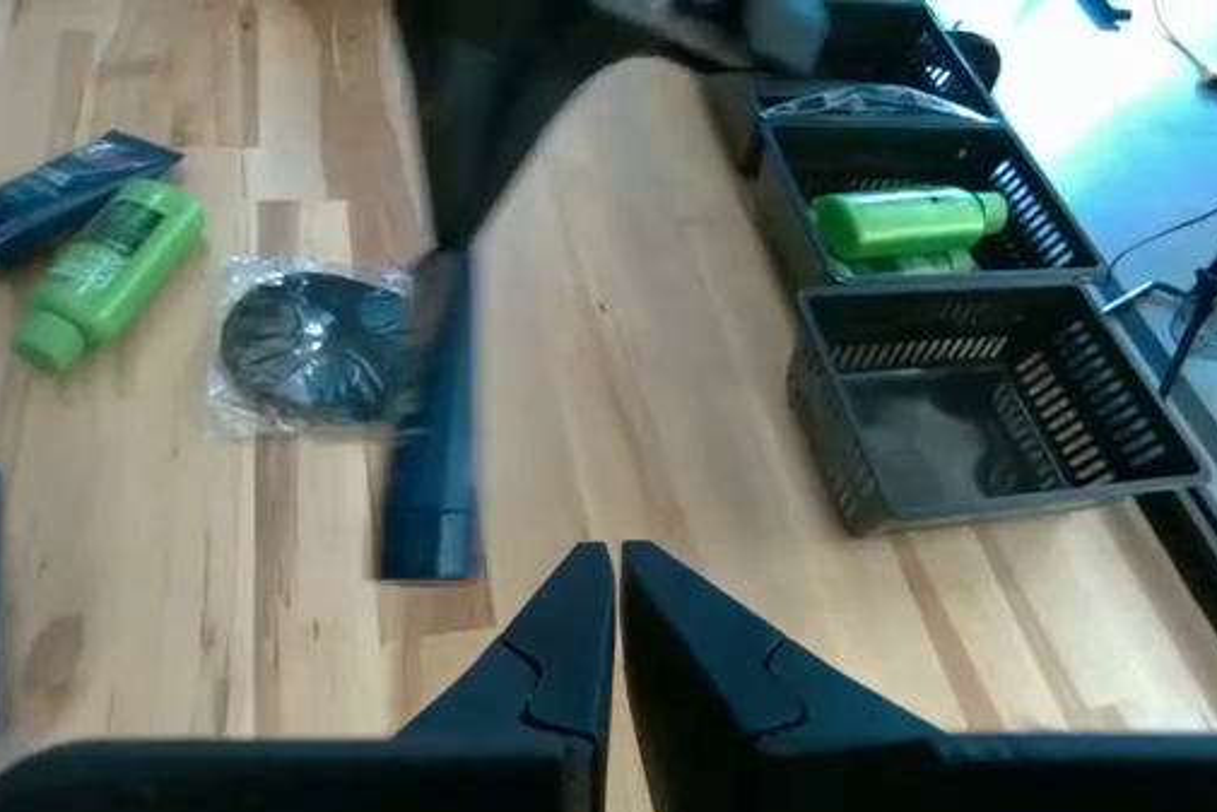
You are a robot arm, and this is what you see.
> width of the black slotted plastic basket at pixel x=977, y=406?
(A) 592mm
(B) 302mm
(C) 78mm
(D) 154mm
D
> Can you tell me which is farther away, the black slotted plastic basket at pixel x=977, y=406 or the green bottle at pixel x=114, y=266?
(A) the green bottle
(B) the black slotted plastic basket
B
> How wide does the green bottle at pixel x=114, y=266 measure?
(A) 23mm
(B) 75mm
(C) 41mm
C
> Sanity check: how long is the green bottle at pixel x=114, y=266 really?
(A) 99mm
(B) 27mm
(C) 64mm
(D) 42mm
A
